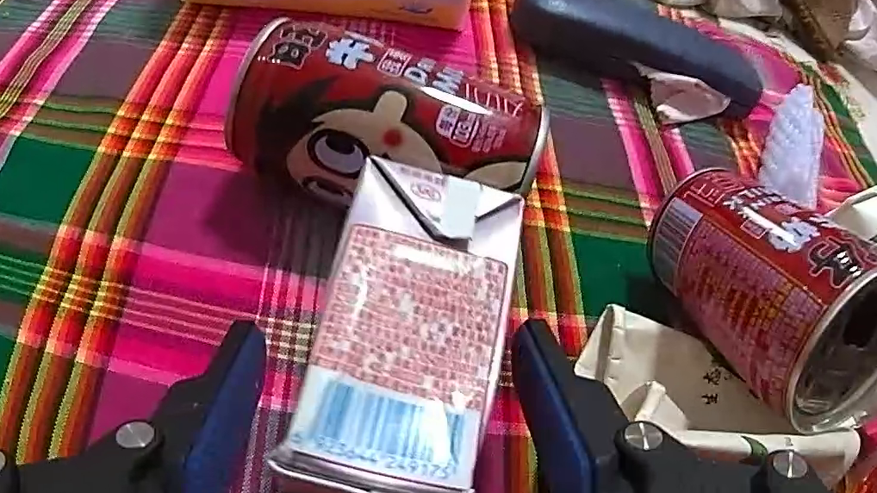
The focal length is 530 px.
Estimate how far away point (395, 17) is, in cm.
23.6
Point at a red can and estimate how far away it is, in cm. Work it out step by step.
Pixel: (325, 96)
Edge pixels: (236, 79), (531, 180)
Size in pixels = sqrt((531 - 236)**2 + (180 - 79)**2) = 312 px
Actual size ~ 8.4 cm
Distance from the camera = focal length * actual size / size in pixels = 530 * 8.4 / 312 = 14.3 cm
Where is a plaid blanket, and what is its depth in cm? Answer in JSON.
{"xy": [52, 245], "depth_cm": 14.3}
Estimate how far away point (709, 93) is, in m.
0.23
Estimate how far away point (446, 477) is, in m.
0.08
